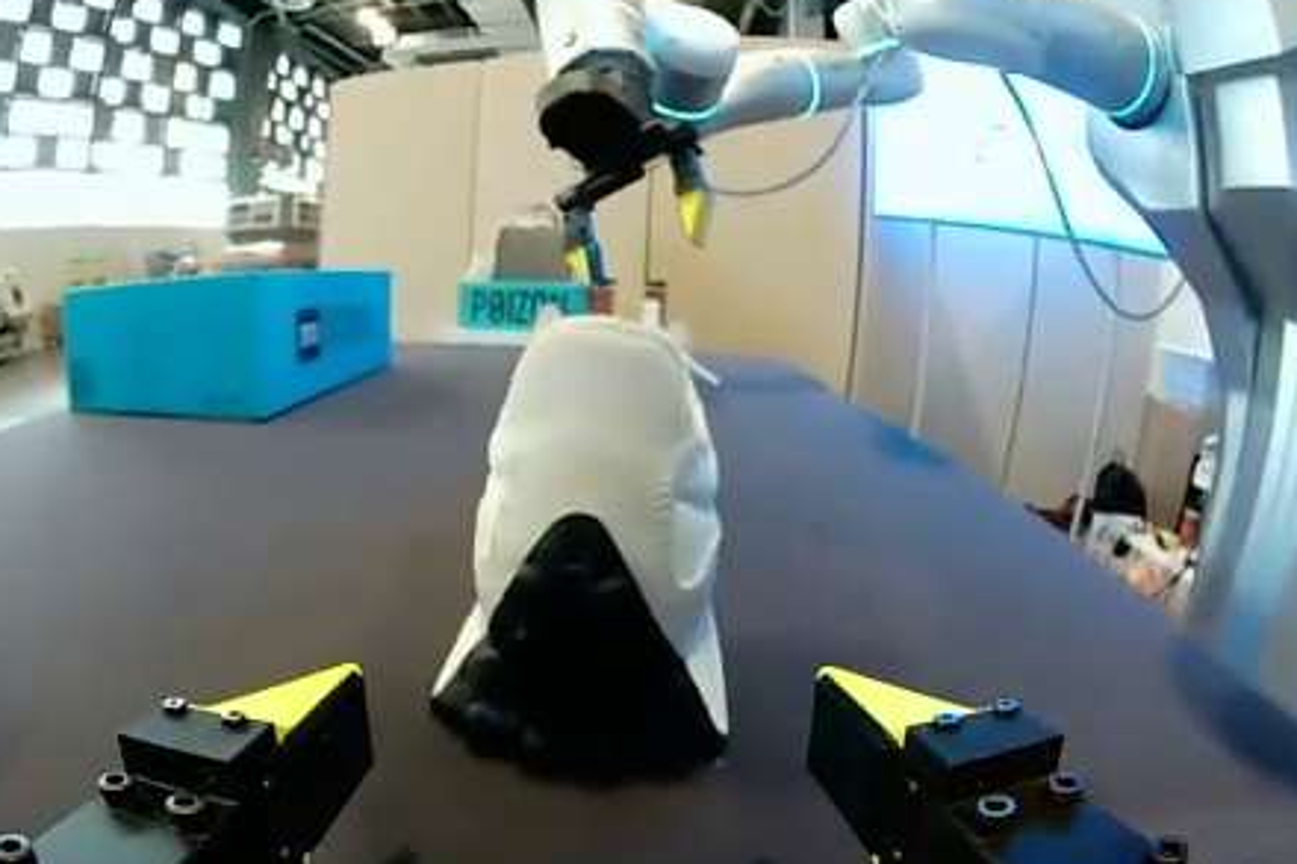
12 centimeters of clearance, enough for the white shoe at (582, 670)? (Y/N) Y
